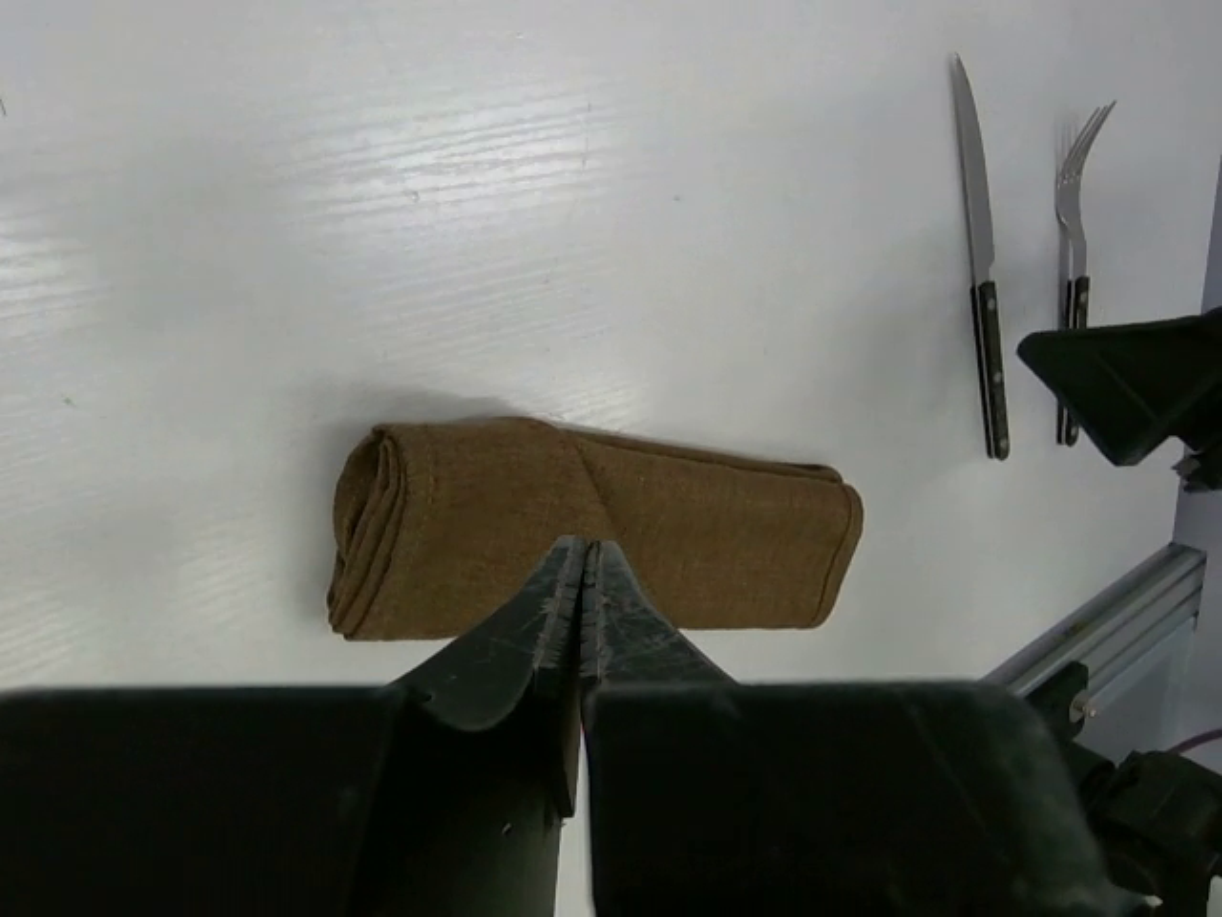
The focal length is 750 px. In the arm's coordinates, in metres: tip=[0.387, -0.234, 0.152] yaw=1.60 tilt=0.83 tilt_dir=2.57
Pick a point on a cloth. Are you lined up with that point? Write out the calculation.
Cloth: at (451, 511)
Where the gripper would land if lowered straight down: (428, 458)
Gap right in the picture ≈ 0.008 m
Gap up in the picture ≈ -0.019 m
Picture right, in the arm's axes = (cos(yaw), sin(yaw)) = (cos(1.60), sin(1.60)) = (-0.029, 1.000)
Picture up, in the arm's axes = (-sin(yaw), cos(yaw)) = (-1.000, -0.029)
Move = gap right · picture right + gap up · picture up = 0.008 · (-0.029, 1.000) + (-0.019) · (-1.000, -0.029) = (0.019, 0.009) m
Goal = tip + move = (0.387, -0.234) + (0.019, 0.009) = (0.406, -0.225) m
Length of the move = √(0.019² + 0.009²) = 0.021 m
Lined up (within 0.02 m)? 0.021 ≥ 0.02, so no
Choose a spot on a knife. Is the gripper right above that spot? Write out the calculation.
Knife: at (986, 319)
Where the gripper would land if lowered straight down: (428, 458)
Gap right in the picture ≈ 0.338 m
Gap up in the picture ≈ 0.033 m
Picture right, in the arm's axes = (cos(yaw), sin(yaw)) = (cos(1.60), sin(1.60)) = (-0.029, 1.000)
Picture up, in the arm's axes = (-sin(yaw), cos(yaw)) = (-1.000, -0.029)
Move = gap right · picture right + gap up · picture up = 0.338 · (-0.029, 1.000) + 0.033 · (-1.000, -0.029) = (-0.043, 0.337) m
Goal = tip + move = (0.387, -0.234) + (-0.043, 0.337) = (0.344, 0.103) m
Length of the move = √((-0.043)² + 0.337²) = 0.340 m
Lined up (within 0.02 m)? 0.340 ≥ 0.02, so no
